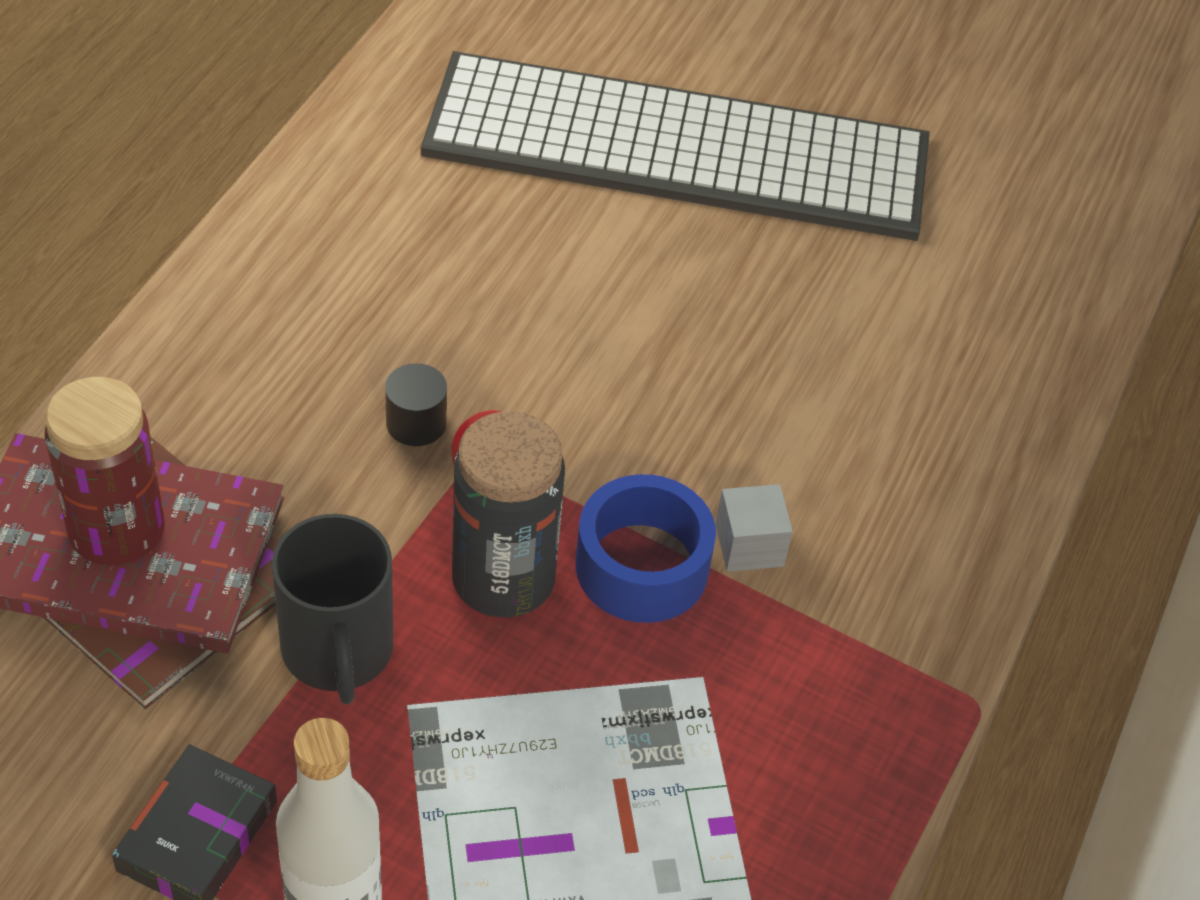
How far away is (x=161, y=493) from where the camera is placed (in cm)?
144.6

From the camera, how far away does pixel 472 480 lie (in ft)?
4.33

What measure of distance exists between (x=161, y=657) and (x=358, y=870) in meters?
0.28

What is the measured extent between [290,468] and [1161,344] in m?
1.41

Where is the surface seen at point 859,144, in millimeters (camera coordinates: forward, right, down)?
(1748, 228, -268)

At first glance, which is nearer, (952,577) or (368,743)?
(368,743)

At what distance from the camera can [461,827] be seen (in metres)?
1.33

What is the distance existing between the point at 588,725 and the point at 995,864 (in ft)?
2.71

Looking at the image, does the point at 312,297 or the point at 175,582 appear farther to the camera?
the point at 312,297

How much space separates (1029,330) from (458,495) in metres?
0.56

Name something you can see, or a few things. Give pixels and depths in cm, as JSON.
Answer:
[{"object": "jar", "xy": [104, 470], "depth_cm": 131.4}, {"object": "bottle", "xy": [328, 822], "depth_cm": 113.3}]

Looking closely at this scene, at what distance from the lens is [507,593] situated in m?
1.40

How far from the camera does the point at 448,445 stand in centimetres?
152.8

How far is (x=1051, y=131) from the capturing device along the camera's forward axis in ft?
5.91

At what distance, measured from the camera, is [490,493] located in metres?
1.32

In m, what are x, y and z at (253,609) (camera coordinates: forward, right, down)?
(1.408, -0.245, 0.113)

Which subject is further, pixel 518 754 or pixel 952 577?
pixel 952 577

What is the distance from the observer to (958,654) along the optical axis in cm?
144.1
